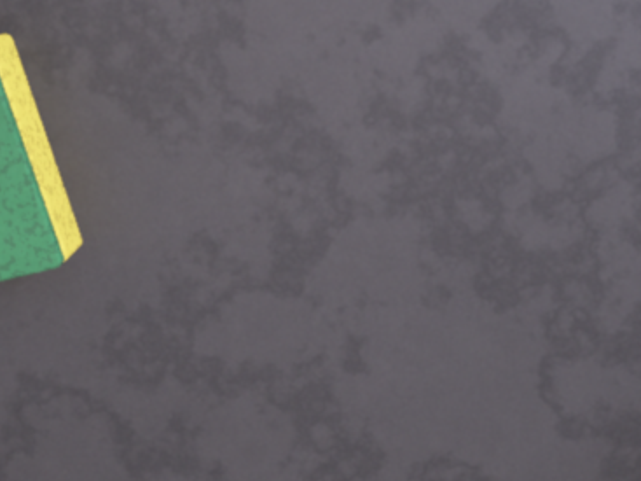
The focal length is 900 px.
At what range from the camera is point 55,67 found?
1.197 ft

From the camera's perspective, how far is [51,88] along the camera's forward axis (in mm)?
367

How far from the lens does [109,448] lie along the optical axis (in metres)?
0.415

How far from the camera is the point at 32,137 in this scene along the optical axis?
0.357 meters

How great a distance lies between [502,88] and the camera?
0.360 meters

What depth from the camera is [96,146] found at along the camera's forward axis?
14.71 inches

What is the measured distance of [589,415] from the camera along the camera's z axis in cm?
40.1

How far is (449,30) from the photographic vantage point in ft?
1.163
